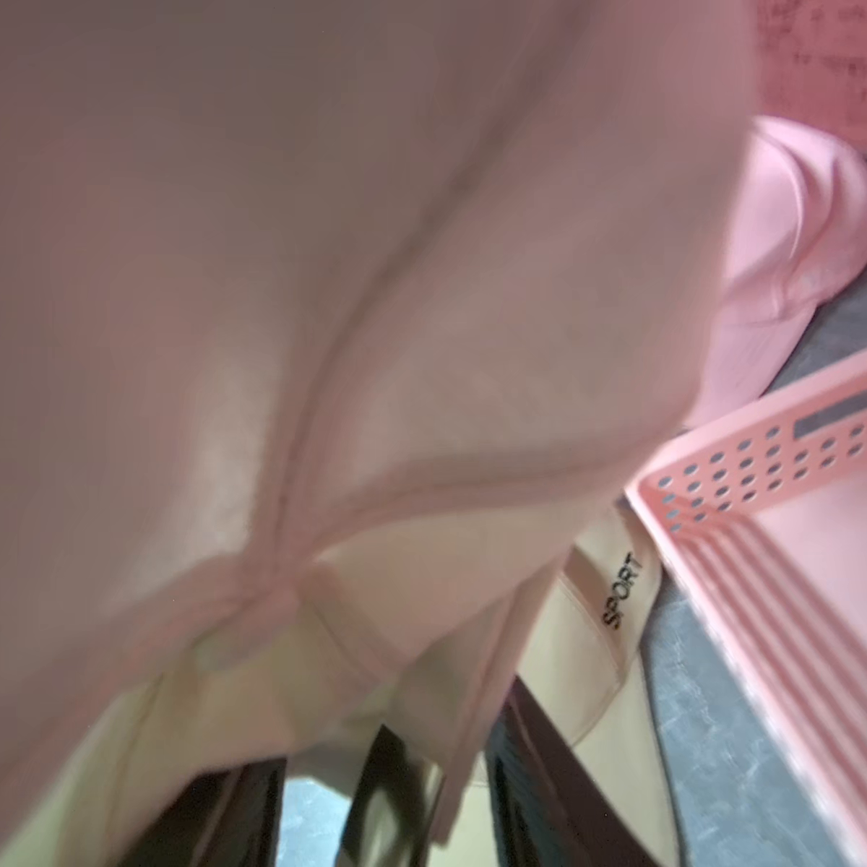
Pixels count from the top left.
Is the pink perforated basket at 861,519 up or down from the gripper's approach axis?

It's down.

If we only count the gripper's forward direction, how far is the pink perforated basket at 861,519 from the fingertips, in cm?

16.6 cm or so.

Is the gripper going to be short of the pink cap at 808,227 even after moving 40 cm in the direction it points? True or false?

false

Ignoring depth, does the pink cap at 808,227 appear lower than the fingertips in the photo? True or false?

False.

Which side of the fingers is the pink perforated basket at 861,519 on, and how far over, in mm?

It's 275 mm right.

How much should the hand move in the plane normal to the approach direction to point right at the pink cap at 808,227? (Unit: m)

It's 0.295 m right and 0.051 m up.

